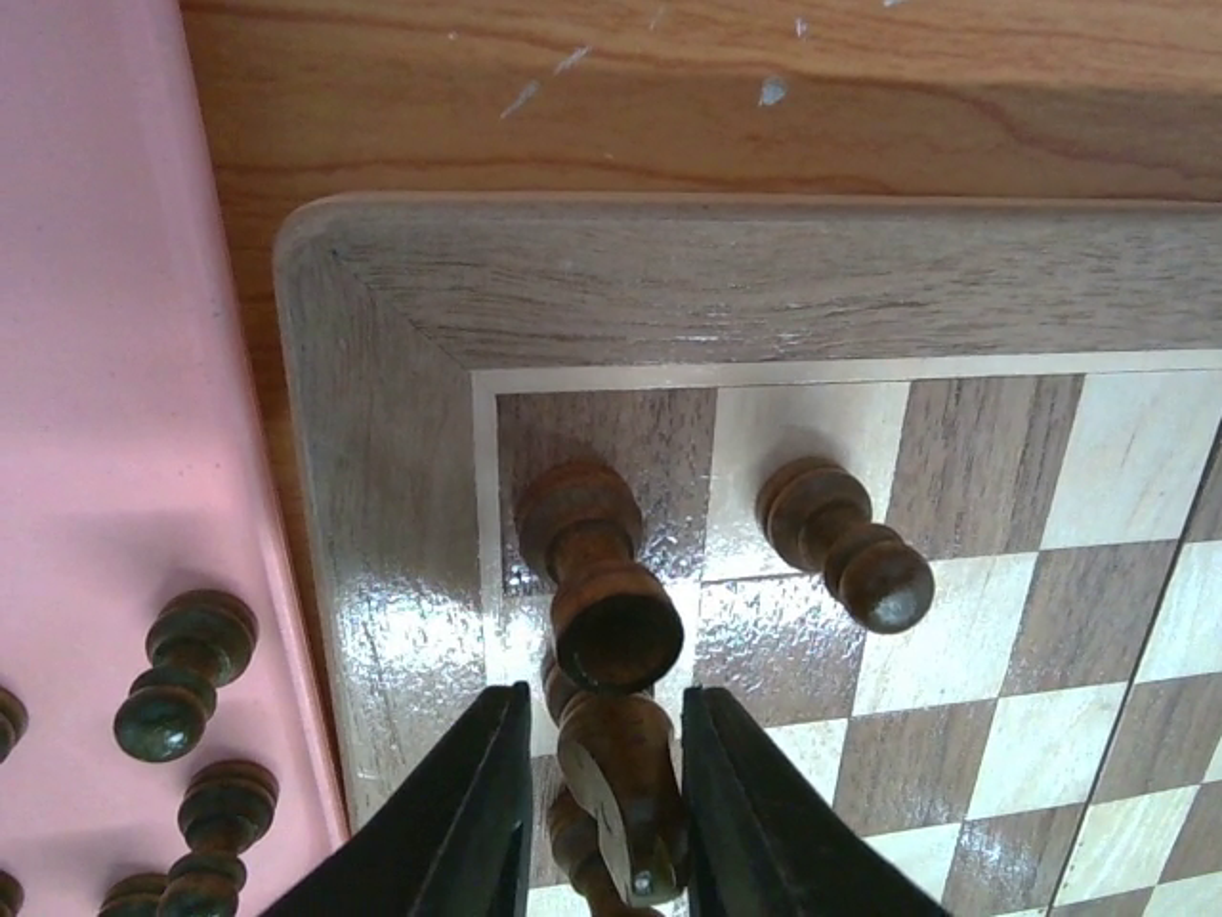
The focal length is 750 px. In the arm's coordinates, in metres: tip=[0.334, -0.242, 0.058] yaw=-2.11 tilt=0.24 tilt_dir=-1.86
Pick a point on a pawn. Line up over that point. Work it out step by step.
Pawn: pixel (812, 507)
Going straight down, the gripper lands at: (609, 731)
Gap right in the picture: about 0.030 m
Gap up in the picture: about 0.024 m
Picture right, in the arm's axes = (cos(yaw), sin(yaw)) = (cos(-2.11), sin(-2.11)) = (-0.513, -0.858)
Picture up, in the arm's axes = (-sin(yaw), cos(yaw)) = (0.858, -0.513)
Move = gap right * picture right + gap up * picture up = 0.030 * (-0.513, -0.858) + 0.024 * (0.858, -0.513) = (0.005, -0.038) m
New position = tip + move = (0.334, -0.242) + (0.005, -0.038) = (0.339, -0.280) m
Distance to move = sqrt(0.005^2 + (-0.038)^2) = 0.038 m
Already lined up (within 0.02 m)? 0.038 >= 0.02, so no
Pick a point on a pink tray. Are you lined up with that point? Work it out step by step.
Pink tray: pixel (138, 501)
Going straight down, the gripper lands at: (609, 731)
Gap right in the picture: about -0.065 m
Gap up in the picture: about 0.019 m
Picture right, in the arm's axes = (cos(yaw), sin(yaw)) = (cos(-2.11), sin(-2.11)) = (-0.513, -0.858)
Picture up, in the arm's axes = (-sin(yaw), cos(yaw)) = (0.858, -0.513)
Move = gap right * picture right + gap up * picture up = -0.065 * (-0.513, -0.858) + 0.019 * (0.858, -0.513) = (0.050, 0.046) m
New position = tip + move = (0.334, -0.242) + (0.050, 0.046) = (0.384, -0.196) m
Distance to move = sqrt(0.050^2 + 0.046^2) = 0.068 m
Lined up (within 0.02 m)? 0.068 >= 0.02, so no
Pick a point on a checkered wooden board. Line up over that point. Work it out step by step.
Checkered wooden board: pixel (1020, 746)
Going straight down, the gripper lands at: (609, 731)
Gap right in the picture: about 0.085 m
Gap up in the picture: about -0.037 m
Picture right, in the arm's axes = (cos(yaw), sin(yaw)) = (cos(-2.11), sin(-2.11)) = (-0.513, -0.858)
Picture up, in the arm's axes = (-sin(yaw), cos(yaw)) = (0.858, -0.513)
Move = gap right * picture right + gap up * picture up = 0.085 * (-0.513, -0.858) + (-0.037) * (0.858, -0.513) = (-0.075, -0.054) m
New position = tip + move = (0.334, -0.242) + (-0.075, -0.054) = (0.259, -0.296) m
Distance to move = sqrt((-0.075)^2 + (-0.054)^2) = 0.092 m
Already lined up (within 0.02 m)? 0.092 >= 0.02, so no
